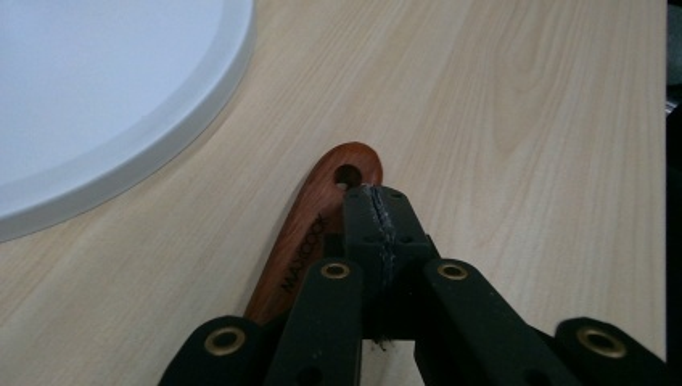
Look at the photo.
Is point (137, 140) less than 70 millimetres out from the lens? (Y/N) N
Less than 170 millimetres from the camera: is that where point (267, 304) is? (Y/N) Y
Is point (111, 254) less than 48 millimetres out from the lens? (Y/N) N
